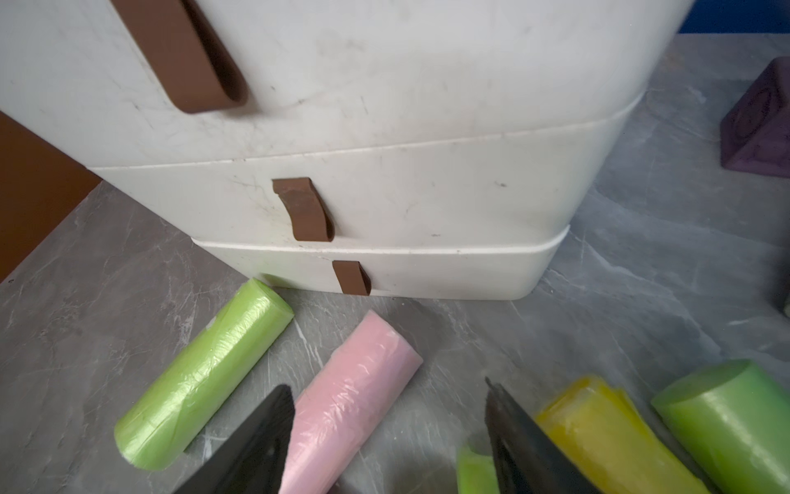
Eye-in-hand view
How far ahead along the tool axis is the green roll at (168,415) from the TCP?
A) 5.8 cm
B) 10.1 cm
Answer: A
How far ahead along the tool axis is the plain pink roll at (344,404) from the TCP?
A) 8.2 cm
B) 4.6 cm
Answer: B
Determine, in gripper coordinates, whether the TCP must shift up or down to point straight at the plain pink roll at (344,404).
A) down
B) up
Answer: A
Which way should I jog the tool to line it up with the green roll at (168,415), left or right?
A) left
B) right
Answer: A
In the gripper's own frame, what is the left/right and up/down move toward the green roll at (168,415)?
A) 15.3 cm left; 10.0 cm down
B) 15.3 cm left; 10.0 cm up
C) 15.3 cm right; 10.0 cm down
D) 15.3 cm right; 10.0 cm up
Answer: A
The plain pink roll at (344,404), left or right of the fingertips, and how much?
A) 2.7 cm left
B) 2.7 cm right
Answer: A
